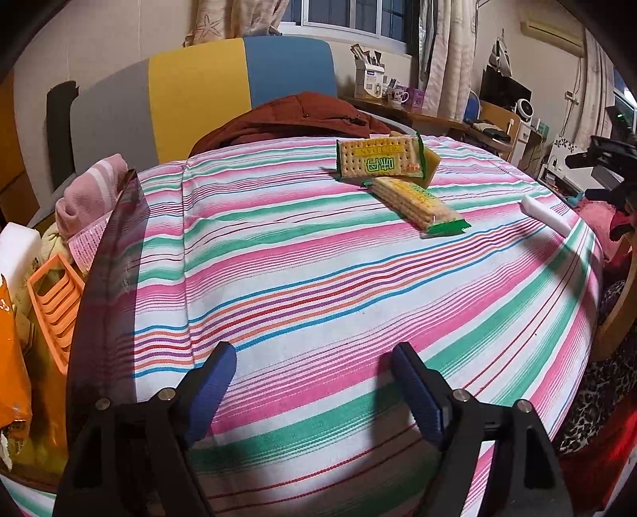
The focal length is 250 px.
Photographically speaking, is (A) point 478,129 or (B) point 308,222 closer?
(B) point 308,222

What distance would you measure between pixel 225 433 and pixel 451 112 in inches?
72.94

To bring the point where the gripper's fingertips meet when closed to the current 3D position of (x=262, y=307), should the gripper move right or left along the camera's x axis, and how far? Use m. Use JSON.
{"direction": "left", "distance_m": 0.029}

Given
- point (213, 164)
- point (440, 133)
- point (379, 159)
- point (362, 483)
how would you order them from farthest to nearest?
point (440, 133)
point (213, 164)
point (379, 159)
point (362, 483)

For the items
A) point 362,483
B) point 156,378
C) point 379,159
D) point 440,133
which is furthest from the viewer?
point 440,133

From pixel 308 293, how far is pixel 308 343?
3.4 centimetres

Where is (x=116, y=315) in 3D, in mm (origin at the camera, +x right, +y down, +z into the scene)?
(-111, 21, 104)

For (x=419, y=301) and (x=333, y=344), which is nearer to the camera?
(x=333, y=344)

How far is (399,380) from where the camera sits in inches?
3.99

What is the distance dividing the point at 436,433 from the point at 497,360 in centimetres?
9.0

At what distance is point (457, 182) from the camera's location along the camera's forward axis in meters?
0.314

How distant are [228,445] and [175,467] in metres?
0.054

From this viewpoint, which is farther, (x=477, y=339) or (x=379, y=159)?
(x=379, y=159)

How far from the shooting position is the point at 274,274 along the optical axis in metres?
0.158

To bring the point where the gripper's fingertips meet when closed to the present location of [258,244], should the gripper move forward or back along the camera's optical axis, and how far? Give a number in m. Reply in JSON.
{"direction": "forward", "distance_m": 0.048}

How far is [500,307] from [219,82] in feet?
3.265

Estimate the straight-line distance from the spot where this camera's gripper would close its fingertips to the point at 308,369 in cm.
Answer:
2.0

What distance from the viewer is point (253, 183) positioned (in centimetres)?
25.5

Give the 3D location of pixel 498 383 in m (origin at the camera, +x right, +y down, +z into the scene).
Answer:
(0.108, 0.062, 0.103)

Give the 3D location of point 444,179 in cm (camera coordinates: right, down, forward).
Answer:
(20.3, -15.1, 31.5)

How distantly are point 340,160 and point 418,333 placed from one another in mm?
219

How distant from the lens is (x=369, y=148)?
24.6 cm

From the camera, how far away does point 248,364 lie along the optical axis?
0.115 m

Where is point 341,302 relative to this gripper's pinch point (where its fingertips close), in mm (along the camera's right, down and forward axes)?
(17, -20, 13)

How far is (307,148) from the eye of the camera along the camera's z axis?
1.166 ft

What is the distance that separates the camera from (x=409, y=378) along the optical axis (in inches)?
3.60

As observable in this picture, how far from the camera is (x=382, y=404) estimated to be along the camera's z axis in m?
0.101
